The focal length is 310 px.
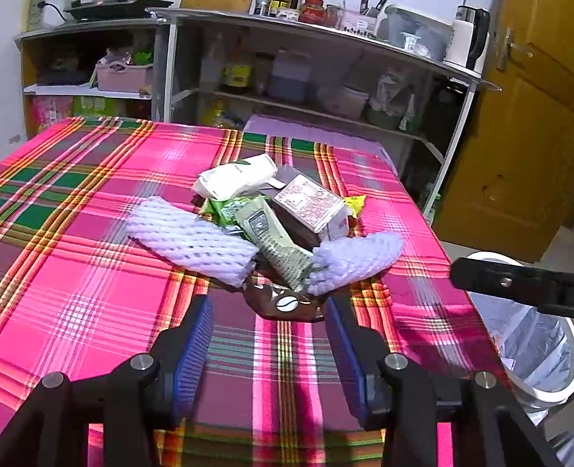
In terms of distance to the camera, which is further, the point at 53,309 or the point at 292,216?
the point at 292,216

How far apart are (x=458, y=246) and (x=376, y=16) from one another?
3.597 feet

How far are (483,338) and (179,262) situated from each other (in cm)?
26.6

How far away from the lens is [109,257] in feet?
0.728

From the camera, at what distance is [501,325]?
0.404m

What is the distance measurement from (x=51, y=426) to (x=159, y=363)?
3.7 centimetres

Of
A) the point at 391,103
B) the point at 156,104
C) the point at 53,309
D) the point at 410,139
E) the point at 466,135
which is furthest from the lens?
the point at 410,139

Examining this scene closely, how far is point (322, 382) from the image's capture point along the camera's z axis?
0.179 meters

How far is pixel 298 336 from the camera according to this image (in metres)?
0.205

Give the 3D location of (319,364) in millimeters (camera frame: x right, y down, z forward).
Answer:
(22, 85, 189)

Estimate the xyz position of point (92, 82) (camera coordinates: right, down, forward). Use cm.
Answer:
(-71.7, -55.5, 89.2)

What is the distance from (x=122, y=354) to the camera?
0.534 feet

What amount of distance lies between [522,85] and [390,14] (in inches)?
23.65

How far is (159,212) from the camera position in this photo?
236 millimetres

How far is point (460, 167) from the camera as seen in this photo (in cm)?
110.5

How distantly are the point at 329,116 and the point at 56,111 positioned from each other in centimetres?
116.2

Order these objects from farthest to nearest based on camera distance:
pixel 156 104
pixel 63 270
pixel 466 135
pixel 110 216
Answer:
pixel 466 135, pixel 156 104, pixel 110 216, pixel 63 270

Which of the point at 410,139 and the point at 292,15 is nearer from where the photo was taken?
the point at 292,15

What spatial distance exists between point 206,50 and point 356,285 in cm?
118.2

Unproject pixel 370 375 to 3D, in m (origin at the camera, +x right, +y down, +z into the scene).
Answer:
(0.022, 0.037, 0.073)

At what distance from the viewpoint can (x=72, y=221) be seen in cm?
24.4

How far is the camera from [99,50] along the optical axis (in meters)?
0.905

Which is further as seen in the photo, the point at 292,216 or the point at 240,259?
the point at 292,216
